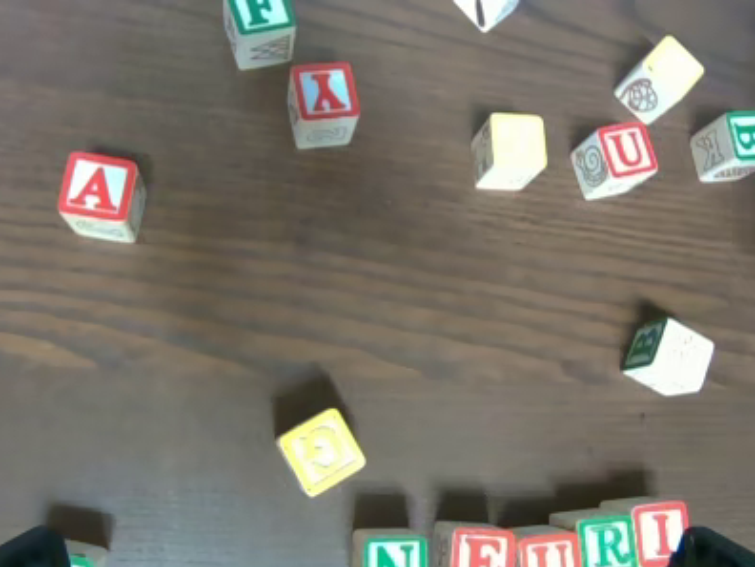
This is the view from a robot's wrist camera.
Q: Suppose the picture is mirrored top-to-bottom. Is the red-edged cube at pixel (103, 199) then to the right or left of the yellow cube at pixel (668, 73)?
1. right
2. left
A: 2
Q: Which way should the wrist shift in the image, right or left, to go from hovering above the red-edged cube at pixel (103, 199) to hovering above the yellow-sided cube at pixel (319, 449)?
1. left
2. right
A: 2
Q: A gripper sweeps horizontally across the image from the left edge to the right edge. Which does it pass first, the yellow-sided cube at pixel (319, 449) or the yellow cube at pixel (668, 73)?
1. the yellow cube
2. the yellow-sided cube
A: 2
Q: Cropping away the upper part of the picture bit by bit, which of the red-edged cube at pixel (103, 199) or the yellow-sided cube at pixel (319, 449) is the last to remain?
1. the red-edged cube
2. the yellow-sided cube
A: 2
